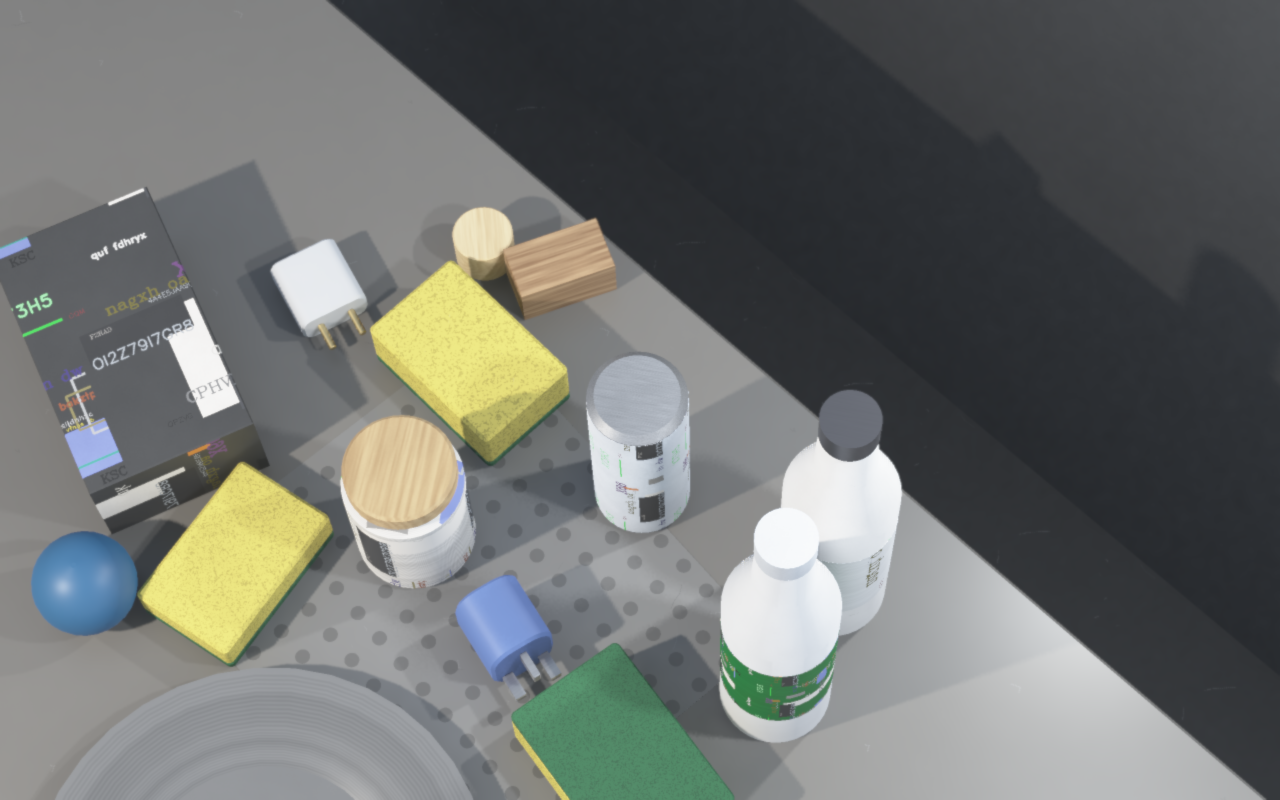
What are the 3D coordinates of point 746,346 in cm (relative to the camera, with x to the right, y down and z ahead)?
(9.0, -4.5, 229.6)

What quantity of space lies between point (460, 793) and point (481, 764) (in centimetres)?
2.8

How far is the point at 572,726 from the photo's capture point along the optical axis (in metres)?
1.440

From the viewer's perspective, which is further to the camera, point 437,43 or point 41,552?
point 437,43

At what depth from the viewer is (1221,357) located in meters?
1.855

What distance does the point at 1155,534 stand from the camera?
2.153 metres

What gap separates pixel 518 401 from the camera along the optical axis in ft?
4.953

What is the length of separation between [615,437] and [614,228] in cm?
95.9

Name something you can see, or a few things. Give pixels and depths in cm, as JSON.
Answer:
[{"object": "can", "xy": [639, 441], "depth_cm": 139.8}, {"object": "jar", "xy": [408, 501], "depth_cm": 141.9}]

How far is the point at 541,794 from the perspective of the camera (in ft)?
4.790

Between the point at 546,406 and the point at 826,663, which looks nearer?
the point at 826,663

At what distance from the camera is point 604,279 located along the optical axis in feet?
5.125

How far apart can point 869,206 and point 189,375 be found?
760mm

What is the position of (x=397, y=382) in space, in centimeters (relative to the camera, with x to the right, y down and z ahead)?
(-13.8, -1.0, 155.9)

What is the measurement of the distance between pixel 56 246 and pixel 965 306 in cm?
82.0

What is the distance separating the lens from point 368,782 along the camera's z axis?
145.7 centimetres

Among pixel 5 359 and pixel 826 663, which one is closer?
pixel 826 663

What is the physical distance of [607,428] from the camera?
140.0cm
